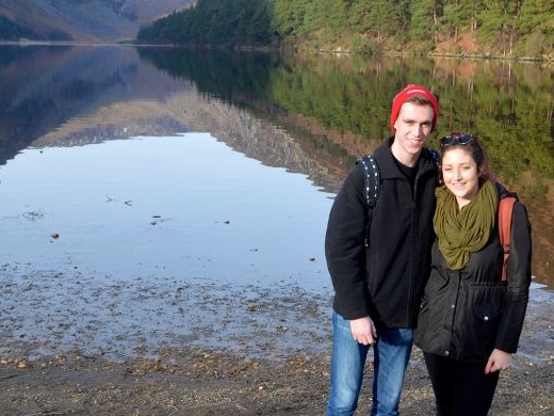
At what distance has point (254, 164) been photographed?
2804 centimetres

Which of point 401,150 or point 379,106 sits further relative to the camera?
point 379,106

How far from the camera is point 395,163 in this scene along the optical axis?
17.5ft

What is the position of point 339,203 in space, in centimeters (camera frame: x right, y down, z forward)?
(41, -3, 535)

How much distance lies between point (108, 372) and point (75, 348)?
101cm

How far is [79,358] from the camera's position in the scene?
9.65m

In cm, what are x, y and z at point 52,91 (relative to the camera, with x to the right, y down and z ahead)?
(-1646, -856, 5902)

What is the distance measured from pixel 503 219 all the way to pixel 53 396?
5.14m

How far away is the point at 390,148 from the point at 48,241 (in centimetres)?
1213

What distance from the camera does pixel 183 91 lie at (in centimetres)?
6068

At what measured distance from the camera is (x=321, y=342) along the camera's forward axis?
10457mm

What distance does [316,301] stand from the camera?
12.4 m

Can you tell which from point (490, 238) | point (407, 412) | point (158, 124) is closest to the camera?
point (490, 238)

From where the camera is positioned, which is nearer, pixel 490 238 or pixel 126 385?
pixel 490 238

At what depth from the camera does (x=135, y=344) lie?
1029 centimetres

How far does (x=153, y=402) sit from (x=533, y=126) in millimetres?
29473

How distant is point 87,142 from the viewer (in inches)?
1330

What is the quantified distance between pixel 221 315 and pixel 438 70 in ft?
226

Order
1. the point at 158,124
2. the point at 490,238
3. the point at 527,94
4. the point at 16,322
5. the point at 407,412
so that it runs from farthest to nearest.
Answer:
the point at 527,94, the point at 158,124, the point at 16,322, the point at 407,412, the point at 490,238

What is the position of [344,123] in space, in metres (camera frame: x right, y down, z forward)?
(3.14, -3.94, 37.71)

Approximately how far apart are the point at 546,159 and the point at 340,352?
22271mm

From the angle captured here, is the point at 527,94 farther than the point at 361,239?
Yes

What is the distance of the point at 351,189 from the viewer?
5306mm
